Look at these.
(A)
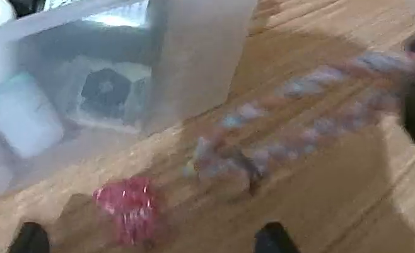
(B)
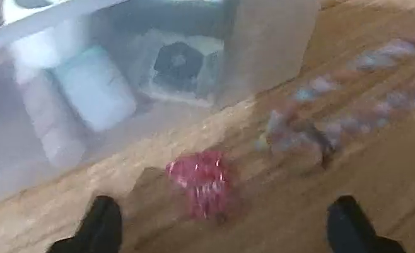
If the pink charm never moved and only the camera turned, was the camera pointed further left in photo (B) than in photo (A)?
Yes
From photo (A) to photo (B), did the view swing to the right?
No
